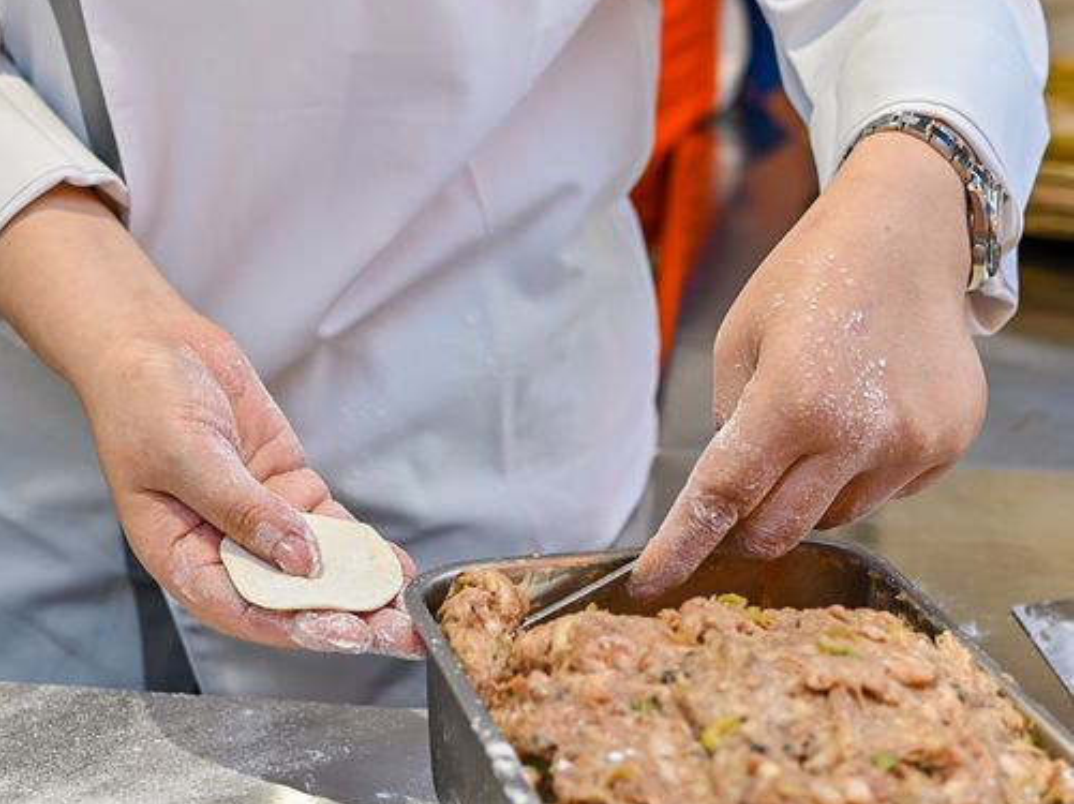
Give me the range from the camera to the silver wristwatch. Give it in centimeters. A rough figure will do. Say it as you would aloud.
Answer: One hundred fourteen centimetres.
